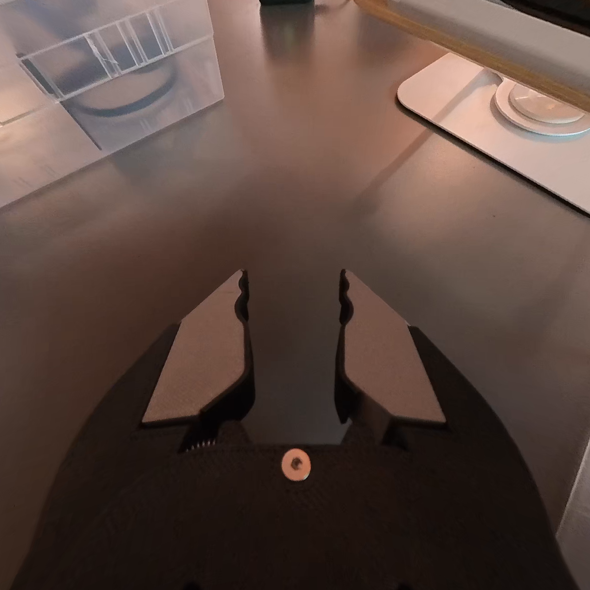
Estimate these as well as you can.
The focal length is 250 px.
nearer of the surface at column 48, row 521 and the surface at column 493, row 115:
The surface at column 48, row 521
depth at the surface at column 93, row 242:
201mm
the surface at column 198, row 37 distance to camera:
209mm
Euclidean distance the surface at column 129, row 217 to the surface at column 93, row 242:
34mm
